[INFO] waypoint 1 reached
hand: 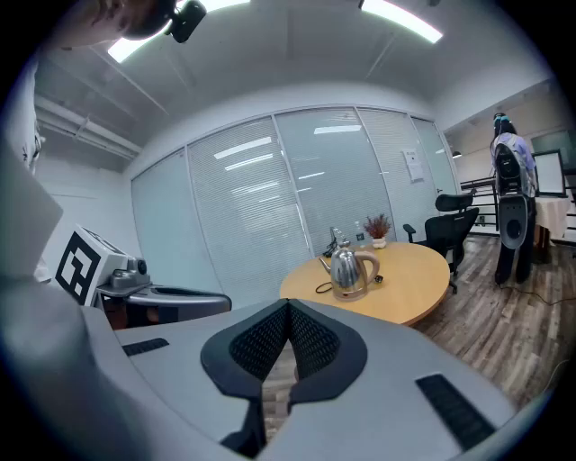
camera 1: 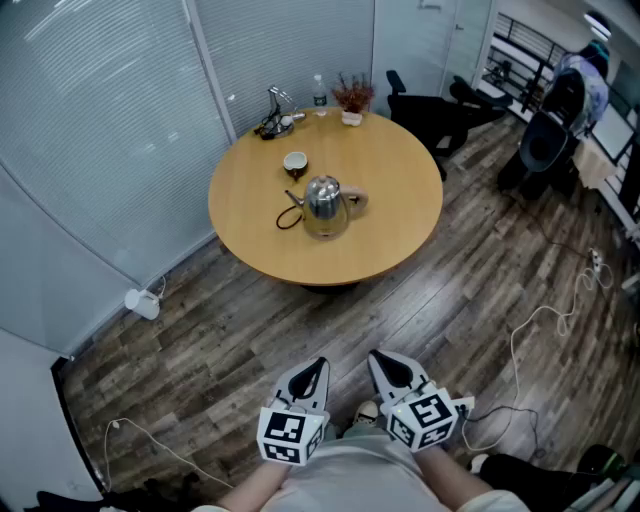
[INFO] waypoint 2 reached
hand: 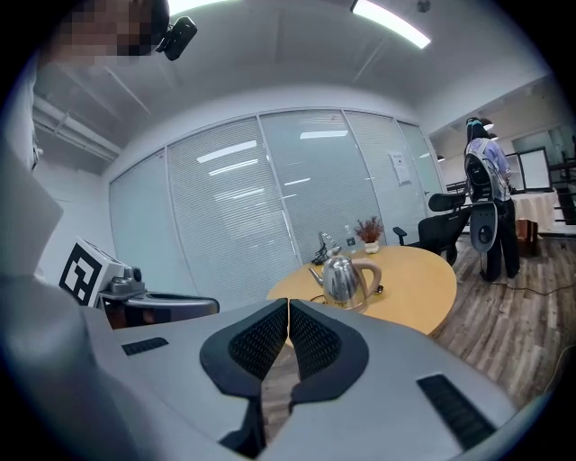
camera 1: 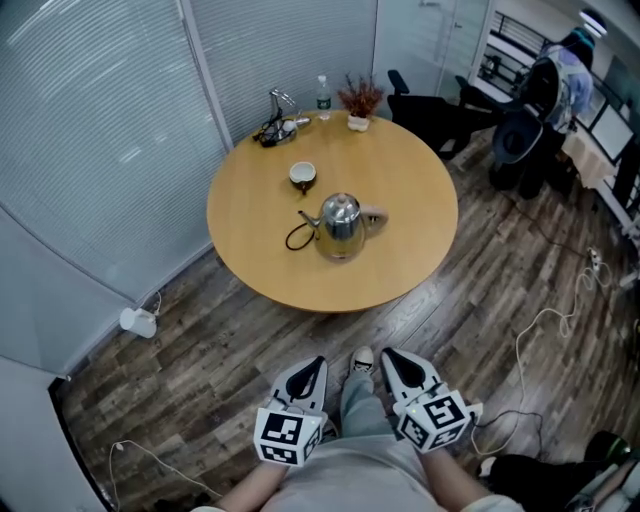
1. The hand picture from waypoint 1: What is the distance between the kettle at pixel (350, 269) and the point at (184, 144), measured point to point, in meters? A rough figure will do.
2.0 metres
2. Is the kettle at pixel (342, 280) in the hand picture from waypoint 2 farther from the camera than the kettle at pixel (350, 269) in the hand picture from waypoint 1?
no
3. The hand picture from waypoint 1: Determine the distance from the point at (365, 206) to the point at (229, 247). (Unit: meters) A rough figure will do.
1.5 metres
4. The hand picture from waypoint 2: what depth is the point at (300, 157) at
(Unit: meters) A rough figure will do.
1.3 metres
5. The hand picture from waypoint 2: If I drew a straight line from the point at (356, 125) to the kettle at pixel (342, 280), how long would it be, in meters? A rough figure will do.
1.9 metres
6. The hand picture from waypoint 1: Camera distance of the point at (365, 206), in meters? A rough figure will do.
1.4 metres
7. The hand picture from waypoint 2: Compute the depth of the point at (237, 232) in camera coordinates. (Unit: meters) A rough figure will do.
1.2 metres
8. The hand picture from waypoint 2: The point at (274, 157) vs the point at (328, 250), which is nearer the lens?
the point at (328, 250)
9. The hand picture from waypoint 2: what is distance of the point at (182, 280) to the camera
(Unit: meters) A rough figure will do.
1.1 metres
